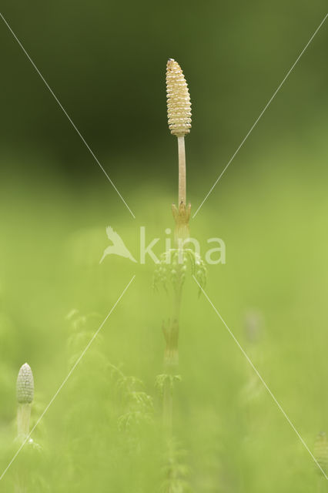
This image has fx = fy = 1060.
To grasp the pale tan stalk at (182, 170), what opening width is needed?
0.2 centimeters
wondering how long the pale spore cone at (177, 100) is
2.7 centimeters
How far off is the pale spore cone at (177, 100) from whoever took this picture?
36.3 centimeters
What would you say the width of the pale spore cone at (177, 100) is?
0.8 centimeters
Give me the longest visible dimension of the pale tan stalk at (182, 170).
2.2 centimeters
